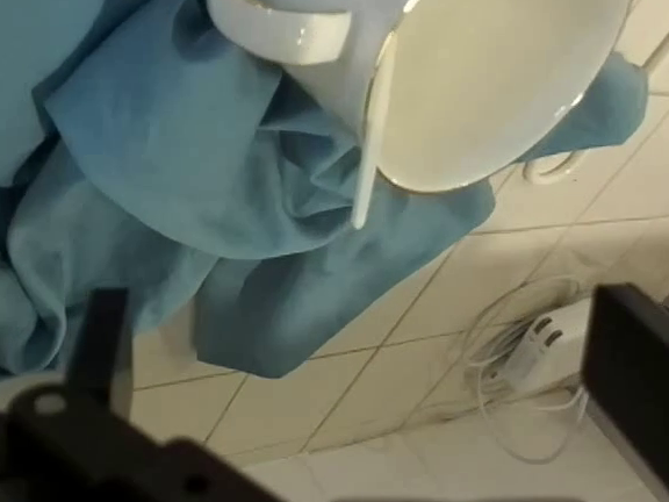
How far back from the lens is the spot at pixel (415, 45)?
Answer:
21.8 cm from the camera.
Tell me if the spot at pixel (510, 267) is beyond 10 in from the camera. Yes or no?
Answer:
yes
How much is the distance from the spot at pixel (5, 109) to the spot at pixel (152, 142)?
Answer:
The distance is about 4.9 cm.
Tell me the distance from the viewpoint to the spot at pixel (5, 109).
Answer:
The camera is 25.7 cm from the spot at pixel (5, 109).
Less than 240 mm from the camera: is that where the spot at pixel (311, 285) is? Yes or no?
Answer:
no
